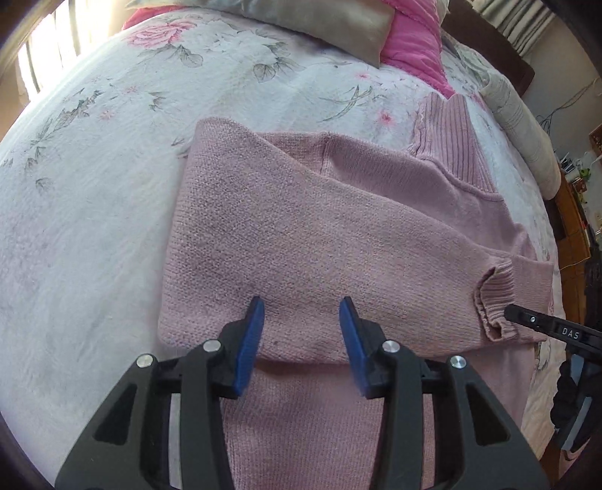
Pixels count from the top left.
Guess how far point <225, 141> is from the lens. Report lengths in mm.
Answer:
132 millimetres.
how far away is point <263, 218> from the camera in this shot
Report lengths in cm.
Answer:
14.1 centimetres.
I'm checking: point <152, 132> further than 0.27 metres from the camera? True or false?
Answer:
False.
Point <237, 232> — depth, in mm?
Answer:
129 millimetres.
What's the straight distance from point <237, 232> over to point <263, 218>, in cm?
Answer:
2.0 centimetres.
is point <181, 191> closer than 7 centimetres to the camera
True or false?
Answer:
False.
